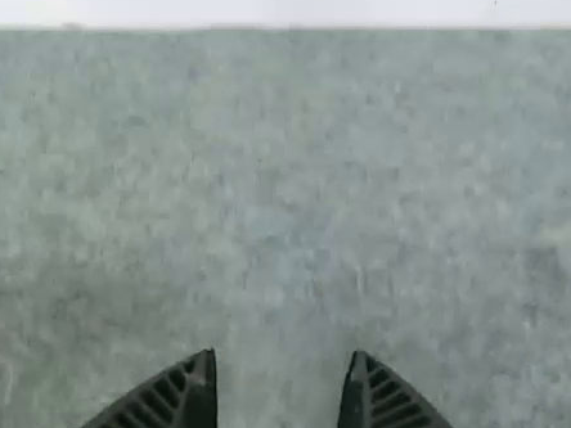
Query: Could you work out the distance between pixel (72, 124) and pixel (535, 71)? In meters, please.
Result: roughly 0.306 m
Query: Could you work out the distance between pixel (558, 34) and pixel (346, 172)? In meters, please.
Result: roughly 0.207 m
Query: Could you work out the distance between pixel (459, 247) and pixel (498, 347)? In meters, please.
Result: roughly 0.059 m
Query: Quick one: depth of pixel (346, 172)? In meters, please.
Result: roughly 0.344 m
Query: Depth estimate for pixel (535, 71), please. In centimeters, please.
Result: roughly 40.7 cm
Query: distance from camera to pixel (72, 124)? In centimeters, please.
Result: roughly 34.9 cm
